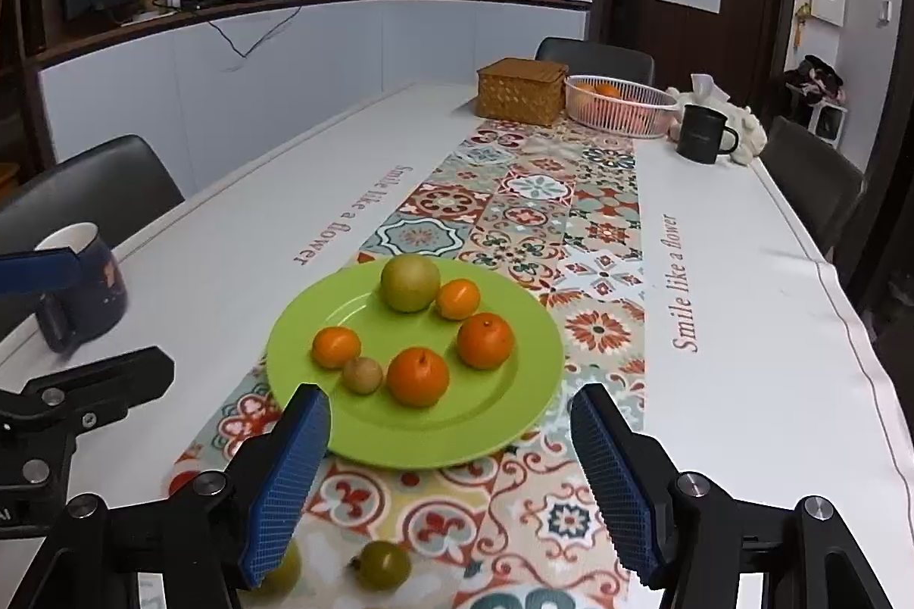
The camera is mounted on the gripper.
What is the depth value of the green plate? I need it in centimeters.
~28.4 cm
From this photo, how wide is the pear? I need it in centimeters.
~4.7 cm
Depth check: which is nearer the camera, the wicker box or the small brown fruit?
the small brown fruit
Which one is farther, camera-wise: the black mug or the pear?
the black mug
